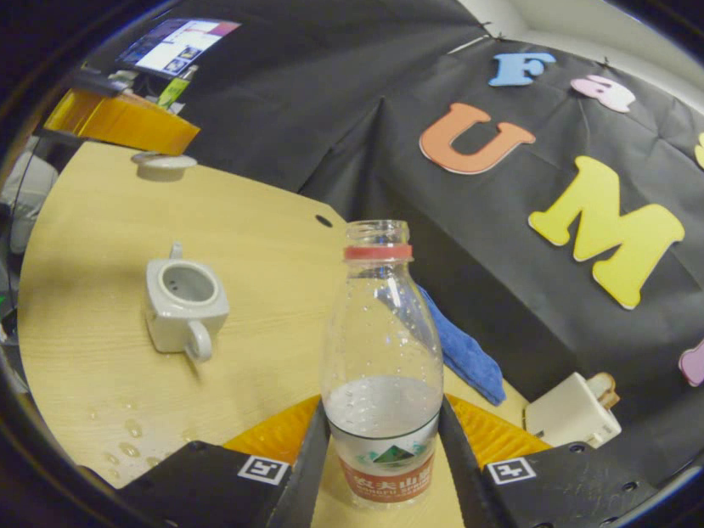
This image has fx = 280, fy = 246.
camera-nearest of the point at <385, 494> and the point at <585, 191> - the point at <385, 494>
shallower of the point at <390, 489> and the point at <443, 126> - the point at <390, 489>
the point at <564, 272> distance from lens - 0.53 m
